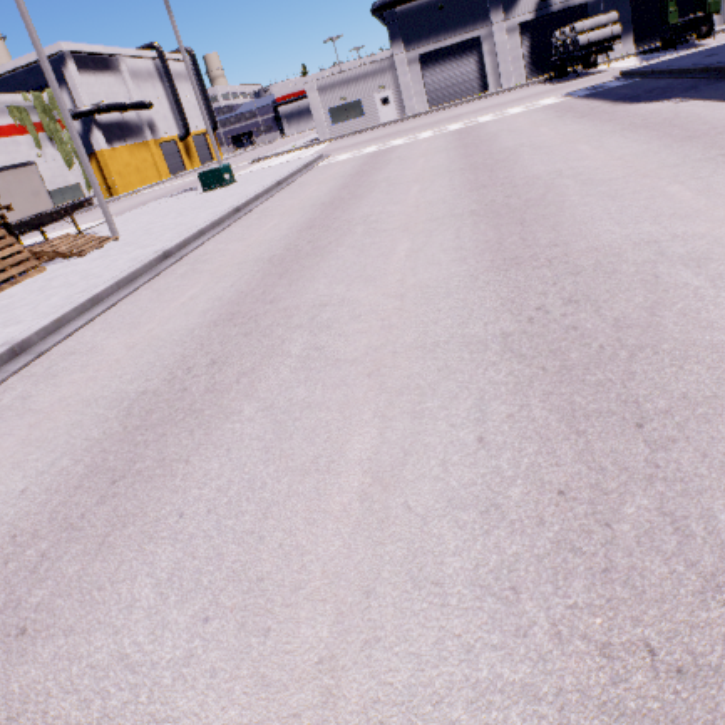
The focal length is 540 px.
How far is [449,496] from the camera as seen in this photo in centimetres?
325

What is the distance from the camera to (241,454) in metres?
4.16

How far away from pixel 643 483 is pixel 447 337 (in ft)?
7.67

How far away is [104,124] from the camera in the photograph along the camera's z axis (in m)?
54.4

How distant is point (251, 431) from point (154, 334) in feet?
12.4

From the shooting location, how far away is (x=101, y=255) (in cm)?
1452

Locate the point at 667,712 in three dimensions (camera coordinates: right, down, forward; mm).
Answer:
(1037, 1182, 2092)

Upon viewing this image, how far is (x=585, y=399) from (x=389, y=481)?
1.43m

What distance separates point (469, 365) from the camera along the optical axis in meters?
4.51

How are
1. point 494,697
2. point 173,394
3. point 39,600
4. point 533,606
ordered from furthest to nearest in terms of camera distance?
point 173,394, point 39,600, point 533,606, point 494,697

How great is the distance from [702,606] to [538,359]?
7.23 feet

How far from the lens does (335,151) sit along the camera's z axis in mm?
31158

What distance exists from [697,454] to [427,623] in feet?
5.65

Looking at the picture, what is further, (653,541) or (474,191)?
(474,191)

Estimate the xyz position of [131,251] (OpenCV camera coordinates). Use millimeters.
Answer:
(-6151, -2967, 13560)

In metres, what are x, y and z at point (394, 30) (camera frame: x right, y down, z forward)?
(2.60, -27.33, 41.30)

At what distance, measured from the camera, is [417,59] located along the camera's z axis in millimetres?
42328

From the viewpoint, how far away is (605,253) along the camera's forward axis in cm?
593

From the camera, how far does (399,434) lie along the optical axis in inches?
154

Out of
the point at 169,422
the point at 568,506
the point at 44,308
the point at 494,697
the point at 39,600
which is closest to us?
the point at 494,697

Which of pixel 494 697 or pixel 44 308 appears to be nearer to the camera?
pixel 494 697

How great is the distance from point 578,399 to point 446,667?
79.7 inches

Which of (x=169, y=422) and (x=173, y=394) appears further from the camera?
(x=173, y=394)
